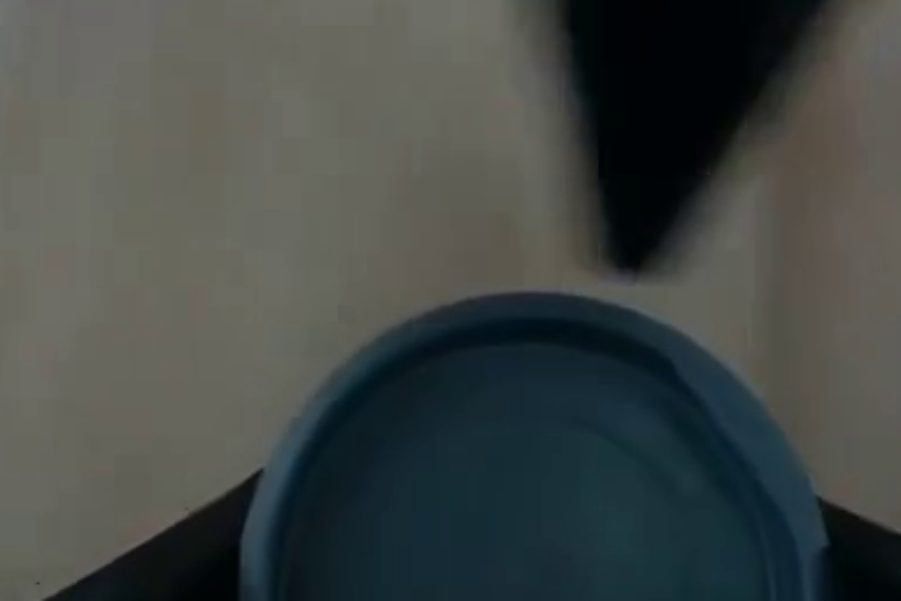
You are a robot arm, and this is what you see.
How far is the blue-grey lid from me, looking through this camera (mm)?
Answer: 85 millimeters
